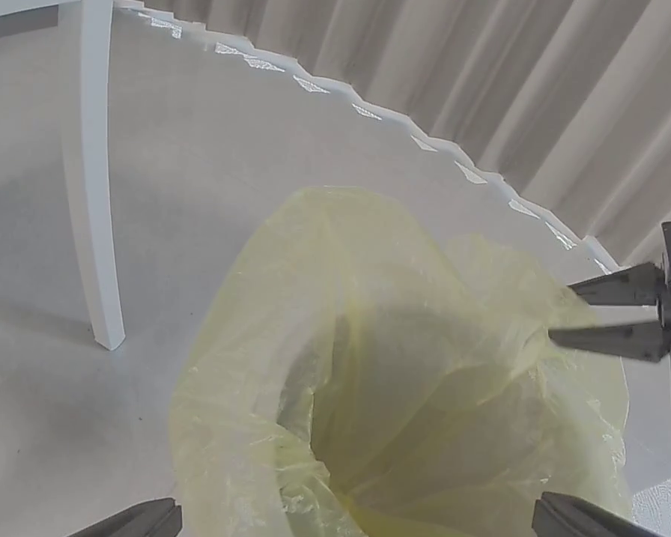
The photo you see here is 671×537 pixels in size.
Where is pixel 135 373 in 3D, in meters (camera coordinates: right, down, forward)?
(-0.228, 0.115, 0.402)

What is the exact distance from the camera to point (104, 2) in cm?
19.7

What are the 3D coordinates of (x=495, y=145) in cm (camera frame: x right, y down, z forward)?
(49.9, -39.6, 115.2)

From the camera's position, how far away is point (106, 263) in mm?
337

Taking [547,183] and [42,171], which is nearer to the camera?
[42,171]

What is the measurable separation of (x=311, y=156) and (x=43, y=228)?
0.593m

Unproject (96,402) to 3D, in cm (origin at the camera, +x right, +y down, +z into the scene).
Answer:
(-25.9, 13.8, 36.1)

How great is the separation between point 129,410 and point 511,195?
120.7cm

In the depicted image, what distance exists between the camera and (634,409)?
66.8 centimetres

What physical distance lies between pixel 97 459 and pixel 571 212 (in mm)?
1355

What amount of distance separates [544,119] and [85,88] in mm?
1207

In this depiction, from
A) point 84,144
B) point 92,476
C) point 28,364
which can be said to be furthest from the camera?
point 28,364

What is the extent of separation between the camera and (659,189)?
3.190 feet

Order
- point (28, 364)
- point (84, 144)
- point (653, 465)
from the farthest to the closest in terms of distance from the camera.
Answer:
1. point (653, 465)
2. point (28, 364)
3. point (84, 144)

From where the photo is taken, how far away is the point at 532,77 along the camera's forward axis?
1.002 metres

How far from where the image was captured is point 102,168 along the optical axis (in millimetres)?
277

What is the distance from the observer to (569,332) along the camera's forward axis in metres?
0.224

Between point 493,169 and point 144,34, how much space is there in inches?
53.41

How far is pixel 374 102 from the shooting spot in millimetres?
1279

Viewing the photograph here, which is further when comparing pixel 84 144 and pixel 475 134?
pixel 475 134

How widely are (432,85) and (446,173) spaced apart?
32.1 cm

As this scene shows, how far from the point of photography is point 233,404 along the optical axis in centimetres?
15.3

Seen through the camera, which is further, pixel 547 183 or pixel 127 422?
pixel 547 183
